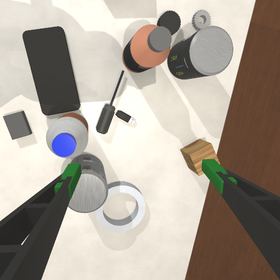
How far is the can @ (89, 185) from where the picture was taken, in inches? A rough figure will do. Its depth is about 14 in.
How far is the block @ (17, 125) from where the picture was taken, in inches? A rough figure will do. Its depth is about 16 in.
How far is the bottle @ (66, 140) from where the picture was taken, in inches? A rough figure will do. Its depth is about 11 in.
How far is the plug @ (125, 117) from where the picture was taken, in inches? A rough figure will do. Its depth is about 18 in.
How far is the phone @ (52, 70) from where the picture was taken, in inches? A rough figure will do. Its depth is about 16 in.
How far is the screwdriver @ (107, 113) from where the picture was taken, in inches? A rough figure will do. Its depth is about 17 in.
